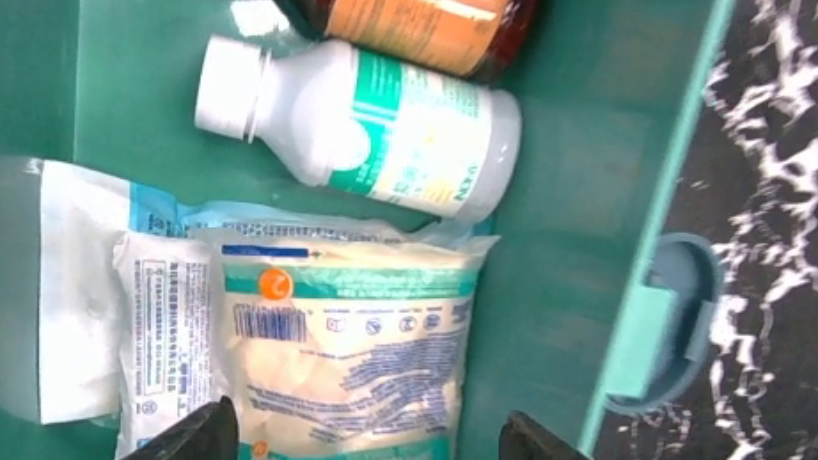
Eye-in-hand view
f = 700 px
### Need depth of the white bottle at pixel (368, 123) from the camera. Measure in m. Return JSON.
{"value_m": 0.206}

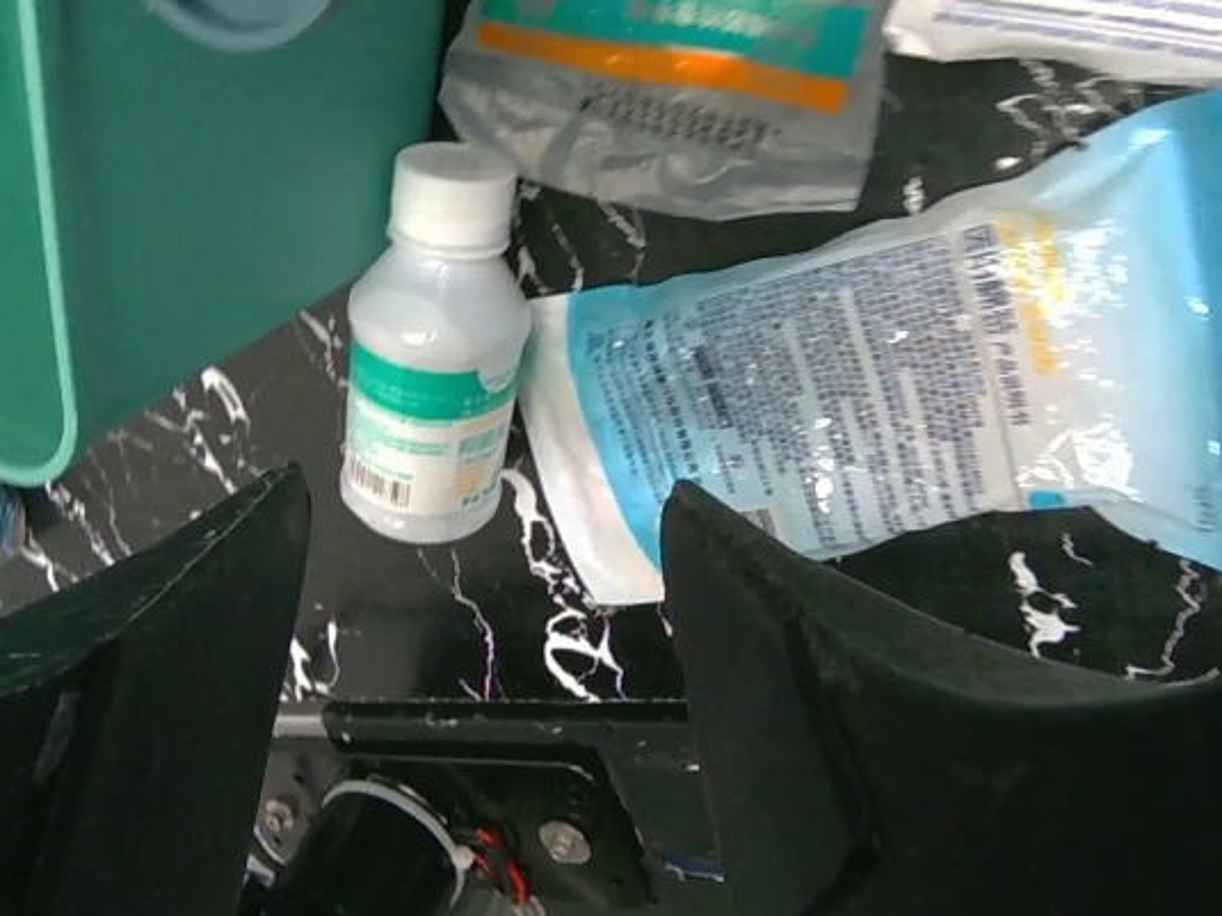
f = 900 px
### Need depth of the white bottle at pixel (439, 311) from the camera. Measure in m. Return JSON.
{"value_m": 0.211}

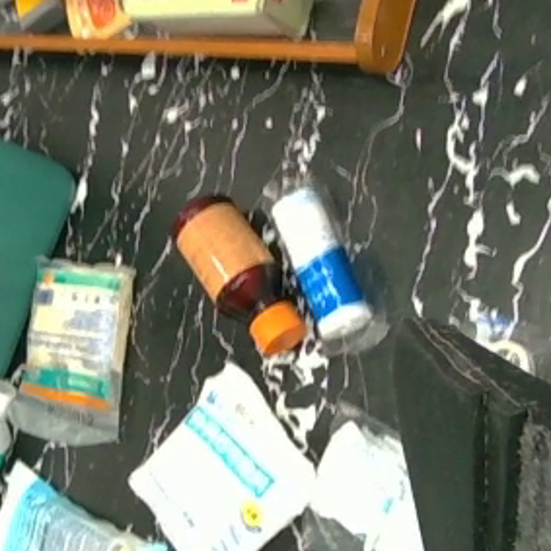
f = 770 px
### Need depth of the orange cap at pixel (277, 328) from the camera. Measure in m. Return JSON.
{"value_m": 0.419}

